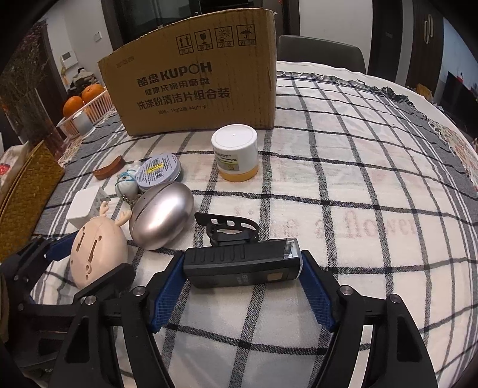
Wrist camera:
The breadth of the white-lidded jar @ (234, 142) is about 3.6cm.
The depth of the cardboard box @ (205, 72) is 15.3cm.
